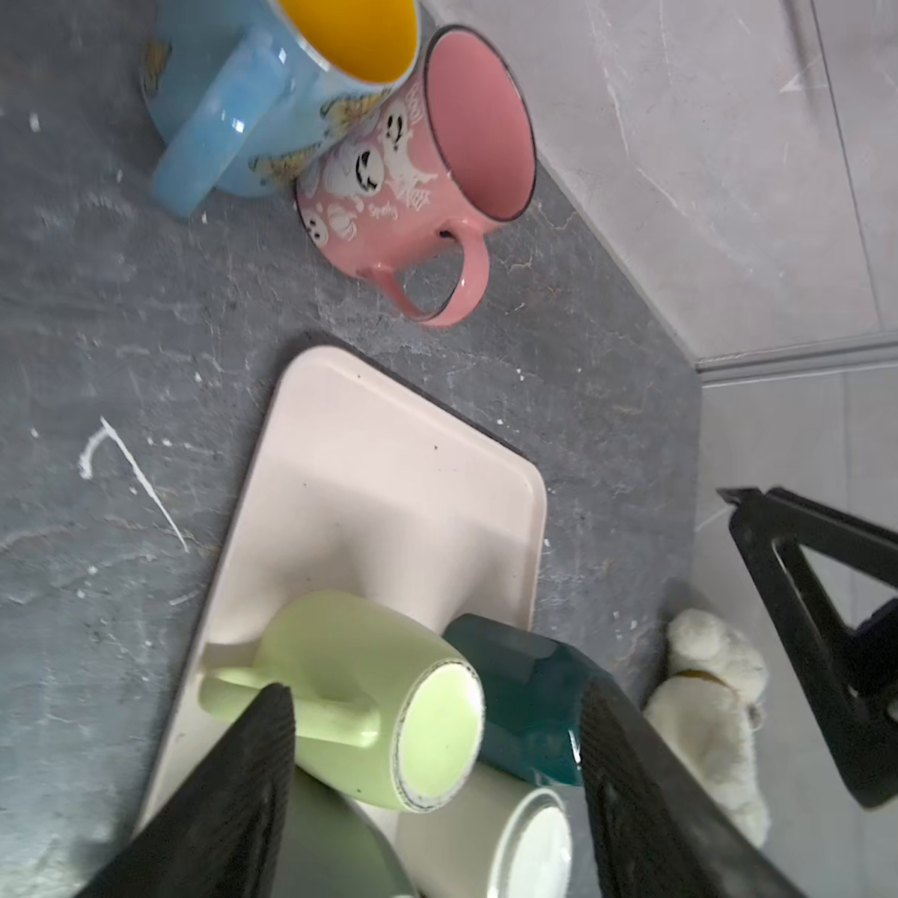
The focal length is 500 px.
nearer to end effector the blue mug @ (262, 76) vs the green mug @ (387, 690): the green mug
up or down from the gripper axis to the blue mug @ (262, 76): up
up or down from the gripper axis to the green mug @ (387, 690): down
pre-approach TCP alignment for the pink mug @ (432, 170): left 0.003 m, up 0.083 m
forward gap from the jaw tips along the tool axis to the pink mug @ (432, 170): 0.196 m
